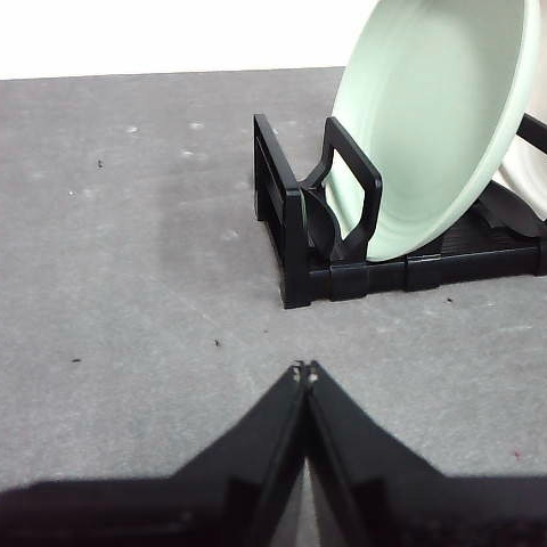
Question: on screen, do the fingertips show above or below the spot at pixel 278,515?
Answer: above

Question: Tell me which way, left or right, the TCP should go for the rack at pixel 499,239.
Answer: right

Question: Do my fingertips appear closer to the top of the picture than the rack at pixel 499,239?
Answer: no

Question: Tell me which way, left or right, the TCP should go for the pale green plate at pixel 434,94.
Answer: right

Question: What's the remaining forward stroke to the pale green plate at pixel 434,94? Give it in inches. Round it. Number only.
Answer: 9

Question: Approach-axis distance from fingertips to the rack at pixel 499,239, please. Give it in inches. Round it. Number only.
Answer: 9

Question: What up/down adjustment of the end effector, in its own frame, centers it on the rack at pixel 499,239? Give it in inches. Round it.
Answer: 1 down

